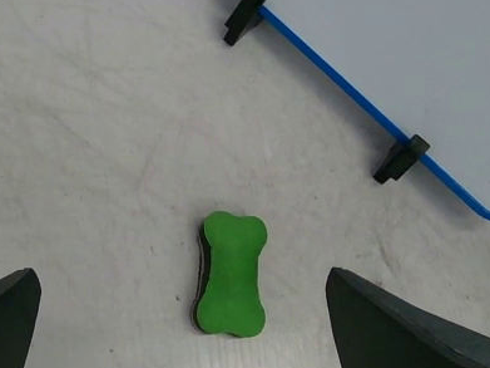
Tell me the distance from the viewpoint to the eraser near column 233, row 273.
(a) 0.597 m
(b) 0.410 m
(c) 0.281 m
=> (c)
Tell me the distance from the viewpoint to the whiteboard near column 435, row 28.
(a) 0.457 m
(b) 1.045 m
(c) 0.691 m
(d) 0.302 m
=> (d)
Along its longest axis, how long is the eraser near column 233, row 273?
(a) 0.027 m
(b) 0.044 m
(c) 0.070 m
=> (c)
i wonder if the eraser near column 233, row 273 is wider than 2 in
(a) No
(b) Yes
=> (a)
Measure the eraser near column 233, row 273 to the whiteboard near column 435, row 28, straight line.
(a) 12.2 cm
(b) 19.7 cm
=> (b)
